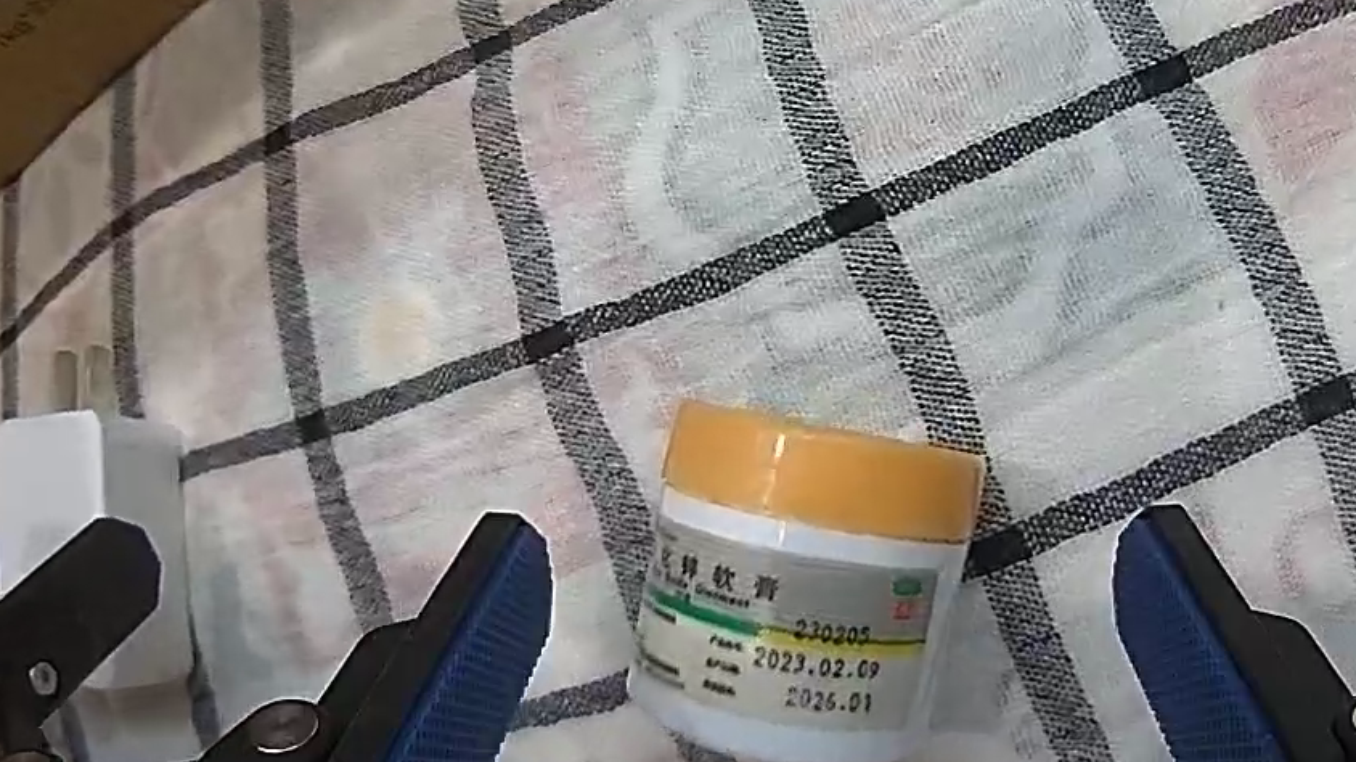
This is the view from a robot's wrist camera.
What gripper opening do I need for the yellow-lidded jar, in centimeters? 4 centimeters
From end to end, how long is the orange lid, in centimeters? 4 centimeters
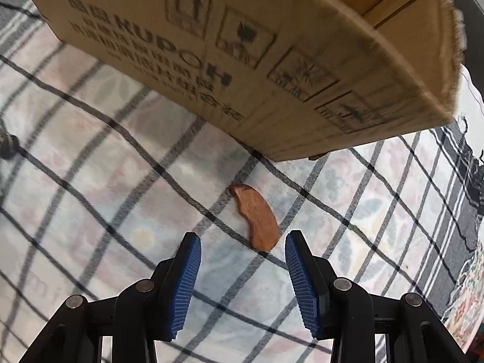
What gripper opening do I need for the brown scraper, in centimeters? 2 centimeters
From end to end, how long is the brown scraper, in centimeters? 5 centimeters
